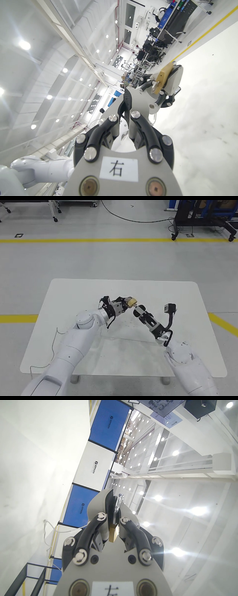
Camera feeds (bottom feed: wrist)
Say which is more distant from the camera: the spot at pixel x=209, y=479 or the spot at pixel x=110, y=460.

the spot at pixel x=209, y=479

How far does the camera sit from the spot at pixel x=200, y=432? (in meters)

2.39 m

what depth is the spot at pixel x=149, y=518 at
(in meters)

8.53 m

Estimate the distance that separates the spot at pixel x=209, y=479 and the spot at pixel x=200, y=432. (in meters)

3.10 m

